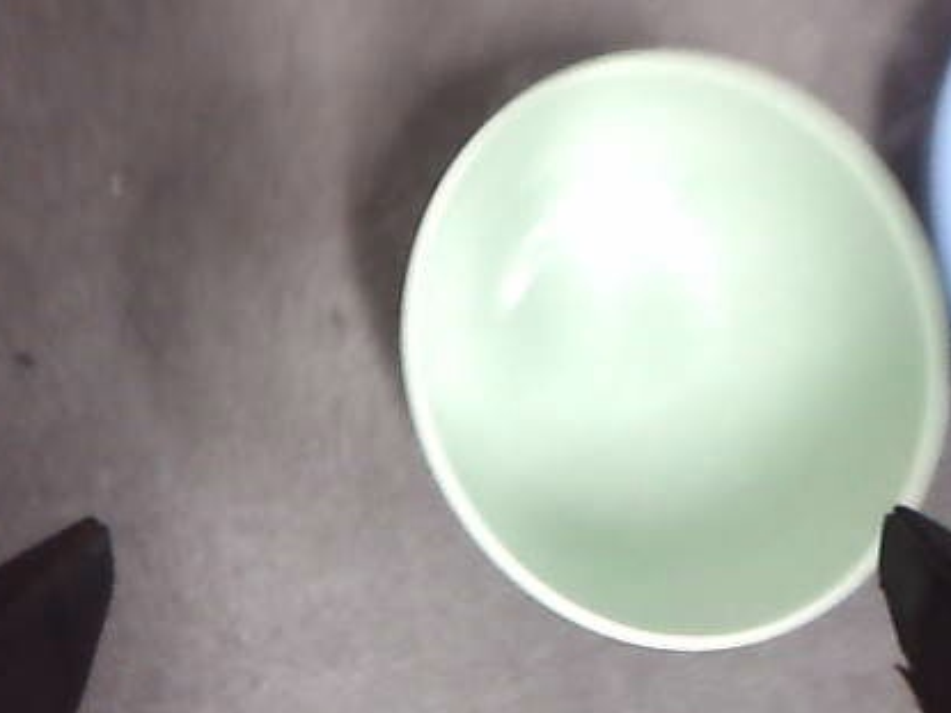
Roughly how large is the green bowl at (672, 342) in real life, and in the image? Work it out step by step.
True size ~ 13.6 cm
Opposite edges: (541, 81), (811, 620)
Apparent size = sqrt((811 - 541)**2 + (620 - 81)**2) = 603 px
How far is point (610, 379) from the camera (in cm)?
28.2
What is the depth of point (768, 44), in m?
0.318
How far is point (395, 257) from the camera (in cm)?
27.5
